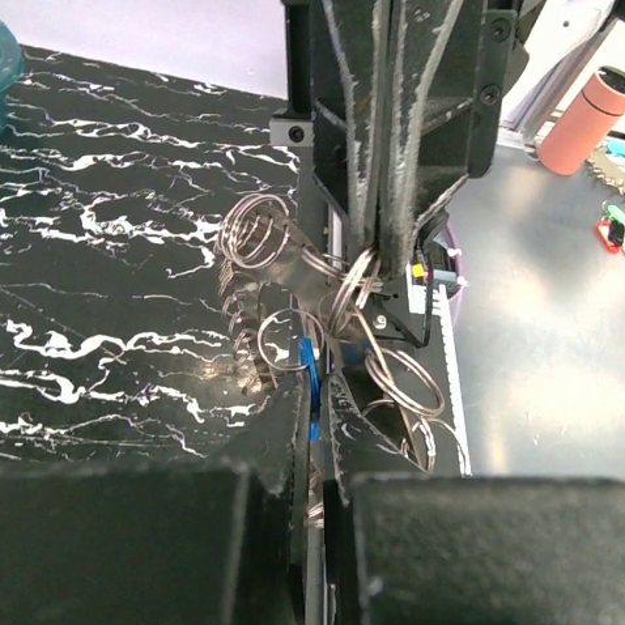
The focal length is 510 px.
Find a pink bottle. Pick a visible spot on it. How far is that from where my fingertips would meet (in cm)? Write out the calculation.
Where the fingertips would meet: pixel (319, 384), depth ≈ 14.9 cm
Pink bottle: pixel (604, 98), depth ≈ 63.4 cm
Forward = object depth − fingertip depth = 63.4 − 14.9 = 48.5 cm
Right of the fingertips ≈ 35.2 cm
Down from the fingertips ≈ -29.6 cm
Straight-line distance = √(forward² + right² + down²) = √(48.5² + 35.2² + (-29.6)²) = 66.8 cm
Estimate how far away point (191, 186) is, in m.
0.558
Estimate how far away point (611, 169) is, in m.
0.763
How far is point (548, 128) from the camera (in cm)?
76.1
